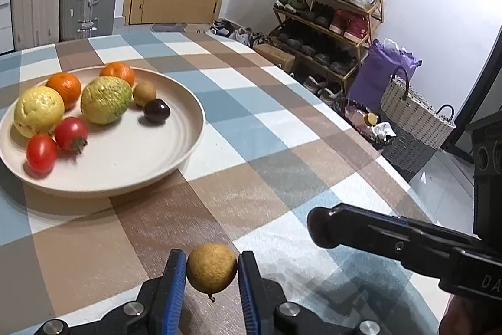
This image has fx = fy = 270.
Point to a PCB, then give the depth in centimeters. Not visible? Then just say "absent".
absent
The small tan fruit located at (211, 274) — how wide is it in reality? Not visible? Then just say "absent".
2.4 centimetres
